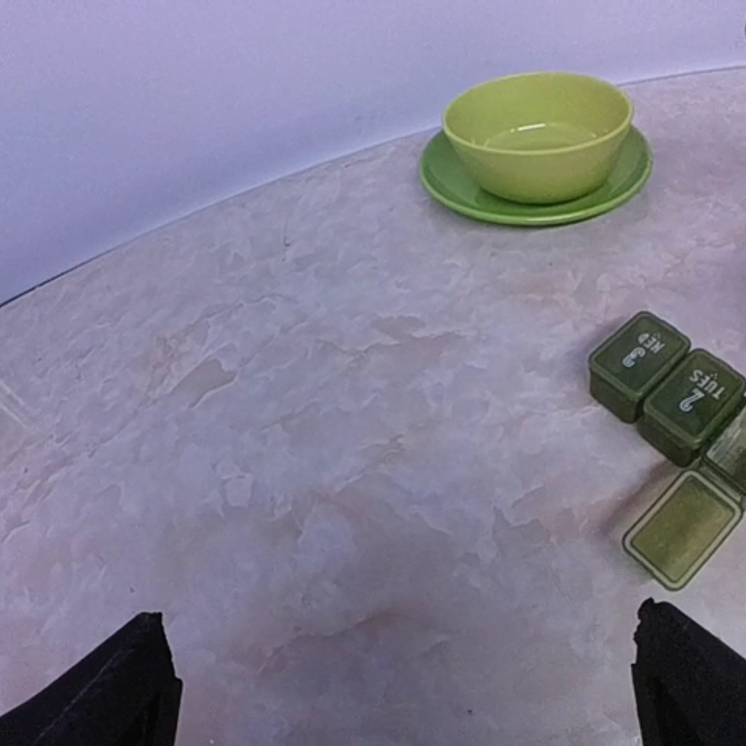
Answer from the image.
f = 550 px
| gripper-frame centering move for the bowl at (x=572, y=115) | right 11.6 cm; up 9.8 cm |
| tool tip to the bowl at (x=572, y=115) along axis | 30.0 cm |
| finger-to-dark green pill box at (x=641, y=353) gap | 15.9 cm |
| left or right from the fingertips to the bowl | right |
